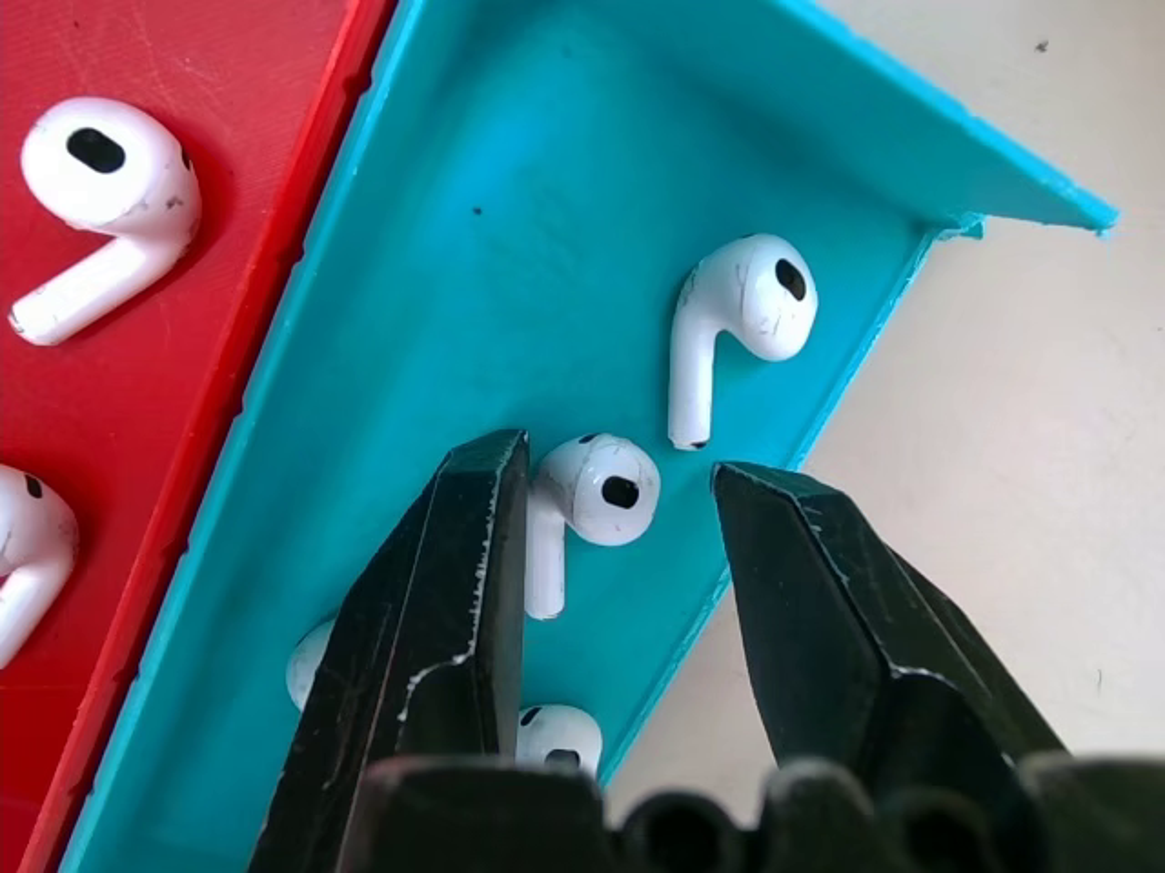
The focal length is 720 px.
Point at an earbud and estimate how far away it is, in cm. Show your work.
Position in the image: (102, 164)
Opposite edges: (101, 316), (116, 102)
Span in pixels = √((116 − 101)² + (316 − 102)²) = 215 px
Physical span ≈ 2.4 cm
Depth = focal length × physical span / span in pixels = 720 × 2.4 / 215 = 8.0 cm
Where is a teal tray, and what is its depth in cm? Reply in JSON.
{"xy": [548, 155], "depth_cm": 9.2}
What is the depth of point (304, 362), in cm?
9.0
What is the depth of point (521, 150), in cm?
9.1
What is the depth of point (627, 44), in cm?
8.9
